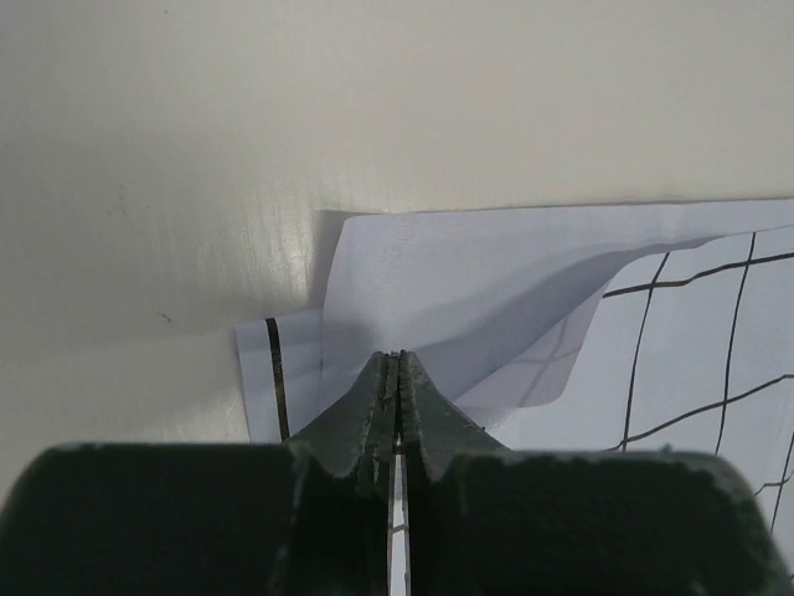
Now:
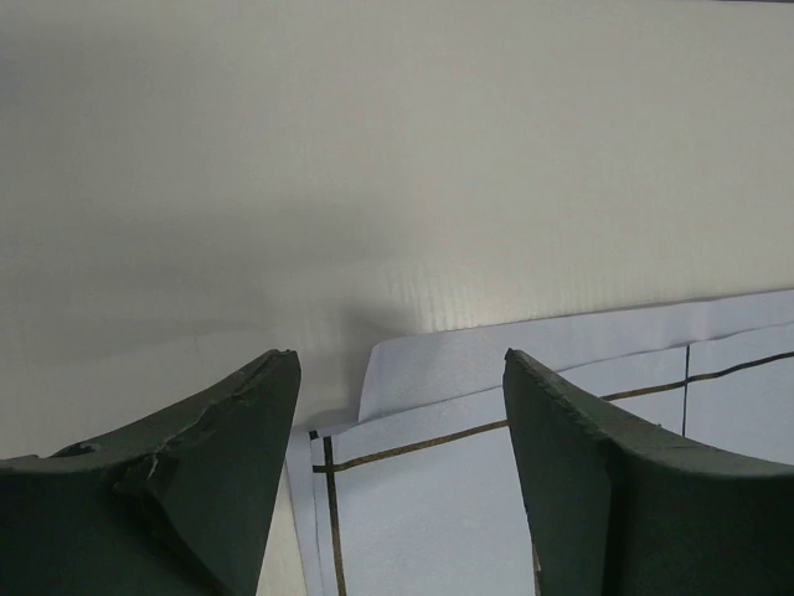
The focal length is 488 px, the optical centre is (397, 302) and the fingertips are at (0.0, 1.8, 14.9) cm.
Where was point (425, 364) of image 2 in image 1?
[397, 245]
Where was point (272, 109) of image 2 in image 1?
out of view
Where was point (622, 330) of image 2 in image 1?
[597, 225]
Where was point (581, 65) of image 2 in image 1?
out of view
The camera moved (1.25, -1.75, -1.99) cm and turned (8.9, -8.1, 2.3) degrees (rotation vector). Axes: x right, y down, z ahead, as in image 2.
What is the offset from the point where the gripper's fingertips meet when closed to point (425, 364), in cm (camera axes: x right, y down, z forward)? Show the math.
Same point in image 1: (397, 245)
Lens distortion: small
Corrected for the turn = (397, 245) rotated by (-8.9, 8.1, -2.3) degrees = (466, 320)
Shift in y = 320 − 364 = -44 px
Pixels from centre = 320 − 302 = 18 px
Depth = (focal length × move down − pixels from centre × move ahead) ÷ shift = (488 × (-1.75) − 18 × (-1.99)) ÷ (-44) = (-854 − (-35.82)) ÷ (-44) = -818.18 ÷ (-44) = 18.6 cm
Right of the camera = (x − centre x) × depth ÷ focal length = (425 − 397) × 18.6 ÷ 488 = 1.1 cm
Down from the camera = (y − centre y) × depth ÷ focal length = (364 − 302) × 18.6 ÷ 488 = 2.4 cm
Offset = (right, down, depth) − fingertips = (1.1, 2.4, 18.6) − (0.0, 1.8, 14.9) = (1.1, 0.6, 3.7) cm
Would the fingertips close on that exact spot? no
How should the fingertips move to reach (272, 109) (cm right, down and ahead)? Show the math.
Same point in image 1: out of view, so can't triangulate
Estimated depth ≈ 16.0 cm
Right of the camera = (x − centre x) × depth ÷ focal length = (272 − 397) × 16.0 ÷ 488 = -4.1 cm
Down from the camera = (y − centre y) × depth ÷ focal length = (109 − 302) × 16.0 ÷ 488 = -6.3 cm
Offset = (right, down, depth) − fingertips = (-4.1, -6.3, 16.0) − (0.0, 1.8, 14.9) = (-4.1, -8.1, 1.1) cm
Would the fingertips close on that exact spot? no
